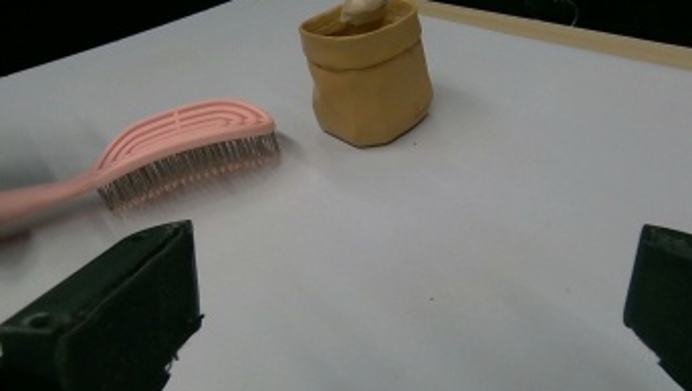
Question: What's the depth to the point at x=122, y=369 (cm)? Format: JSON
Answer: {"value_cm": 6.6}

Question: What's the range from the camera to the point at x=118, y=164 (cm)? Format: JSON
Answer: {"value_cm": 27.2}

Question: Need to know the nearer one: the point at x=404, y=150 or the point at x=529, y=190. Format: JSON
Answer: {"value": "point at x=529, y=190"}

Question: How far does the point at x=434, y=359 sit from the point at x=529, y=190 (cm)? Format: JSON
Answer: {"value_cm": 11.8}

